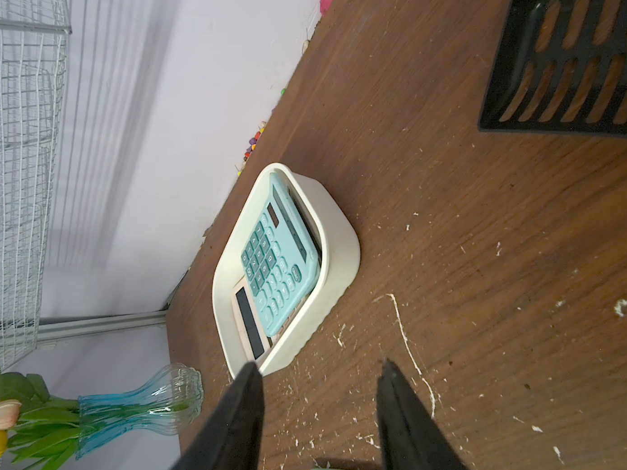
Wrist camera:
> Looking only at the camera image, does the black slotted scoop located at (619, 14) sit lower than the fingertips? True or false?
false
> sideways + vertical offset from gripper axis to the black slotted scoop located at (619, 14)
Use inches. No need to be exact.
right: 7 inches, up: 4 inches
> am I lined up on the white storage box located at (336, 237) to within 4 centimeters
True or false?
false
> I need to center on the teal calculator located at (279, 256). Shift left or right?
left
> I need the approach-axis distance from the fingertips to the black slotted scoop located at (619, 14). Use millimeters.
~155 millimeters
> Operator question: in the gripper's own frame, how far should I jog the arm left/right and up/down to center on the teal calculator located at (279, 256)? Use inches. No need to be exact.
left: 2 inches, down: 4 inches
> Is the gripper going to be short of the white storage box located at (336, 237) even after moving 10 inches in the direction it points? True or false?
false
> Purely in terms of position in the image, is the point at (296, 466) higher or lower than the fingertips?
lower
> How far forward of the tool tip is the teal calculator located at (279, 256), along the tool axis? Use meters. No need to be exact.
~0.22 meters
